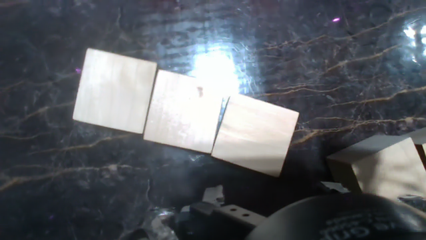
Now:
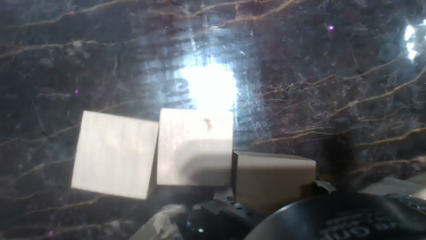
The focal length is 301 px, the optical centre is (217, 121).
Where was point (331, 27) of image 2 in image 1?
out of view
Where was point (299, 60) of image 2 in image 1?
[293, 19]
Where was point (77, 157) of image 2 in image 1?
[79, 91]
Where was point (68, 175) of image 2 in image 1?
[70, 116]
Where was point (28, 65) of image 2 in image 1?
[37, 13]
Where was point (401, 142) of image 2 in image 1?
[388, 102]
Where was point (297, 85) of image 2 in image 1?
[291, 43]
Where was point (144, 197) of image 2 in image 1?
[141, 131]
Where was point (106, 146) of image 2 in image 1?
[106, 82]
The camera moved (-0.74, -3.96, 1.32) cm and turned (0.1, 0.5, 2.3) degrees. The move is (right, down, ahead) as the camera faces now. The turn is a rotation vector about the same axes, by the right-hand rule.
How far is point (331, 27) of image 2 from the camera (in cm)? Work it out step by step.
Match in image 1: out of view, so can't triangulate
Depth ≈ 24.8 cm
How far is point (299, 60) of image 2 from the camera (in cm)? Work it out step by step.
Match in image 1: (293, 19)
Lens distortion: small
Without the rotation = (293, 19) rotated by (-0.1, -0.5, -2.3) degrees = (286, 17)
Parallax in y = 17 - 60 = -43 px
Pixels from centre = 17 - 121 = -104 px
Depth = (focal length × move down - pixels from centre × move ahead) / parallax = (301 × (-3.96) - (-104) × 1.32) / (-43) = (-1191.96 - (-137.28)) / (-43) = -1054.68 / (-43) = 24.5 cm
